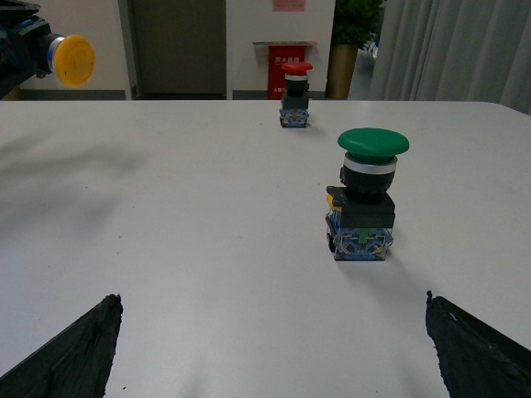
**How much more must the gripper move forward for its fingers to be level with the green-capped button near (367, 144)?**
approximately 4.6in

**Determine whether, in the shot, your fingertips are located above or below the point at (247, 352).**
above

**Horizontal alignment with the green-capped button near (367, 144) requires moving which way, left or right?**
right

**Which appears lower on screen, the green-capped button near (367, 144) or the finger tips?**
the finger tips

